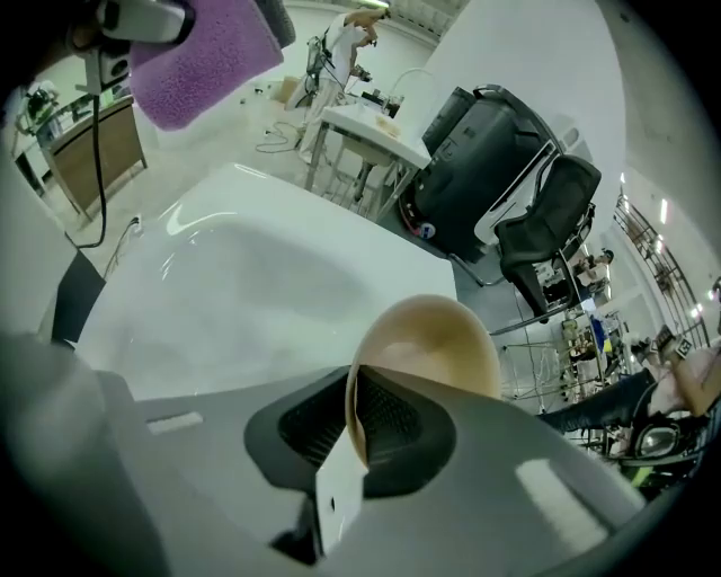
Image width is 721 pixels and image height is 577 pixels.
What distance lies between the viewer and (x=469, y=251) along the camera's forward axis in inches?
46.17

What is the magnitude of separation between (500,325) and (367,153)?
1.578 m

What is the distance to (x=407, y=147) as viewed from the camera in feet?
1.842

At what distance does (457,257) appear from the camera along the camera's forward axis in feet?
4.056

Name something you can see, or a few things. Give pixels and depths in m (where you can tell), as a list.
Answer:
- large black bin [484,147]: 0.625 m
- cloth [196,51]
- tan bowl [433,344]

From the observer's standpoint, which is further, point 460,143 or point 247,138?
point 247,138

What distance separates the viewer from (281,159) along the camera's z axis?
1555 mm

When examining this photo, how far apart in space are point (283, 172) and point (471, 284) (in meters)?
2.017

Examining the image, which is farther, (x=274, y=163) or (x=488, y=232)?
(x=274, y=163)

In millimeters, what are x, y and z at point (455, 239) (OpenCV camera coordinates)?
(728, -313, 1116)

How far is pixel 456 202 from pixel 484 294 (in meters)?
0.819

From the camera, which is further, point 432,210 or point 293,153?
point 293,153

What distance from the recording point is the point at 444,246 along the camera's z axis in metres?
1.194

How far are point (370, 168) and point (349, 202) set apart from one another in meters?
0.543

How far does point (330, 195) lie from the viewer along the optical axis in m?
1.429

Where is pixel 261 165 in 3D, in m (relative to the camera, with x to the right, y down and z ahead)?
(-0.965, -1.220, 1.438)

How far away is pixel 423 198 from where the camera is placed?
1.029 m

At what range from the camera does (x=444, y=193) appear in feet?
2.963
